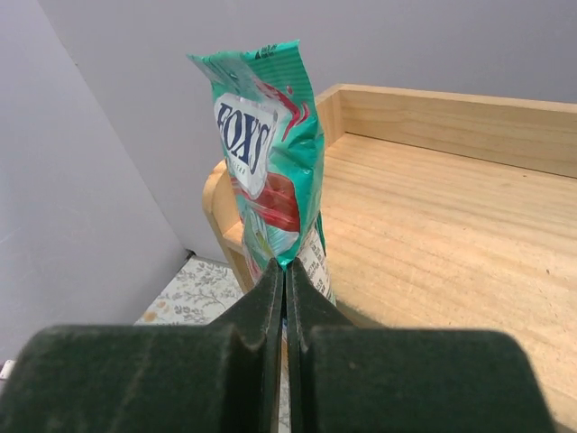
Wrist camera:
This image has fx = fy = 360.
Pixel (261, 104) and pixel (294, 18): distance? [cm] No need to be exact. Format: JSON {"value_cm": 40}
Estimate the camera's range to pixel (235, 37). [cm] No need to be exact. Format: JSON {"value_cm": 50}
depth of pixel (240, 175)
[cm] No need to be exact. Format: JSON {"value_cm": 14}
How far away from the viewer does pixel (517, 221) sit? [cm] No need to be exact. Format: JSON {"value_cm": 24}
Going by depth from the camera, is pixel (147, 170) the nearer one relative to pixel (294, 18)? Format: JSON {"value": false}
Judge whether pixel (562, 173) lies more than 38 centimeters away from the camera. Format: JSON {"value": false}
